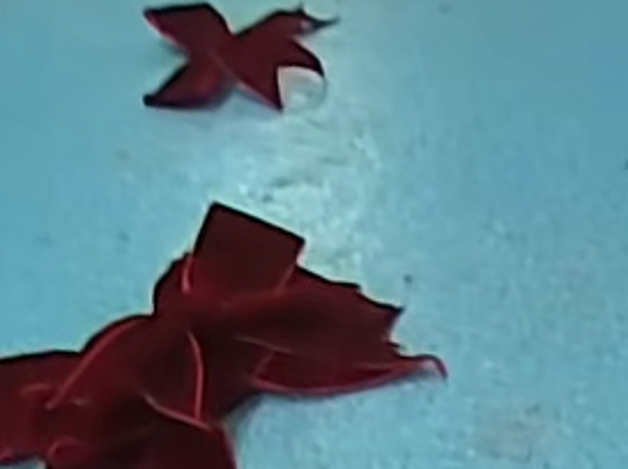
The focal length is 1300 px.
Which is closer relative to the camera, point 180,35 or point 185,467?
point 185,467

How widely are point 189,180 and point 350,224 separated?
0.088 metres

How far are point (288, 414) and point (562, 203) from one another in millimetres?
169

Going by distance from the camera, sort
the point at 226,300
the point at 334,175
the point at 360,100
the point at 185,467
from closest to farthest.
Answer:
the point at 185,467
the point at 226,300
the point at 334,175
the point at 360,100

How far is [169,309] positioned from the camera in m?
0.443

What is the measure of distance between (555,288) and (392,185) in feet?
0.368

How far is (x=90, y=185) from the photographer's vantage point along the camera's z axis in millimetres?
603

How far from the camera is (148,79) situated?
27.37 inches

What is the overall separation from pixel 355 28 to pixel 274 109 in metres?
0.124

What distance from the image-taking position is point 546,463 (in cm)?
40.8

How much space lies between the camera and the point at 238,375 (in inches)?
17.47

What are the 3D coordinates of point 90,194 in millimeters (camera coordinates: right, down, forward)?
(-102, -18, 594)

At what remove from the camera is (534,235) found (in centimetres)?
52.4

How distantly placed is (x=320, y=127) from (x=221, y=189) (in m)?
0.069

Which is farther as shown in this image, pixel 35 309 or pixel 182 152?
pixel 182 152

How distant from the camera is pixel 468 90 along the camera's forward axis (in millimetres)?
657

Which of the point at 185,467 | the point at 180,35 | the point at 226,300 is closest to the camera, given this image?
the point at 185,467

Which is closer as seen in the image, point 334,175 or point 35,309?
point 35,309

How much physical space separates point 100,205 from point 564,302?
0.713ft

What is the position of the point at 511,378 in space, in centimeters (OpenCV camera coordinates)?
(6.7, 4.9, 44.5)

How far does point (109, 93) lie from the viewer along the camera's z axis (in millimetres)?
696

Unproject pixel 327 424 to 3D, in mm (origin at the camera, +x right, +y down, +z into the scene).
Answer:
(5, 63, 434)

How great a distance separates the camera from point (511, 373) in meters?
0.447
